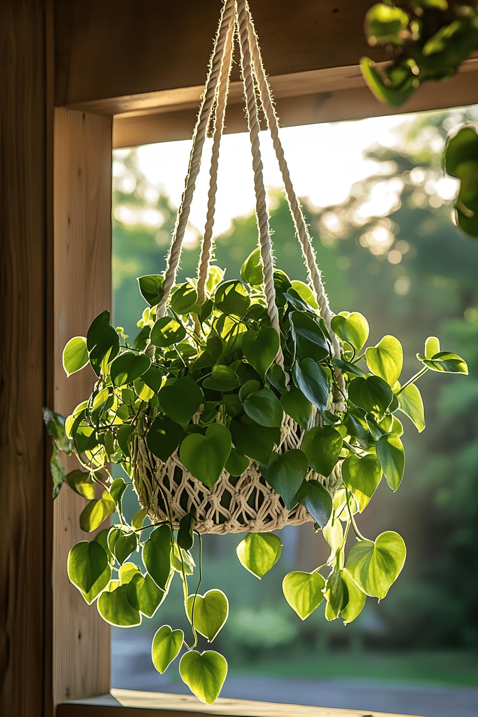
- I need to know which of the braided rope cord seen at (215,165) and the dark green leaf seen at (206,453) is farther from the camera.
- the braided rope cord
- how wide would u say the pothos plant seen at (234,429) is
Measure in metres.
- approx. 0.54 meters
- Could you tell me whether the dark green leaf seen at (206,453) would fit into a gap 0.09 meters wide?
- yes
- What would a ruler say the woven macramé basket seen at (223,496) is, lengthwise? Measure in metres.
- approx. 0.26 meters
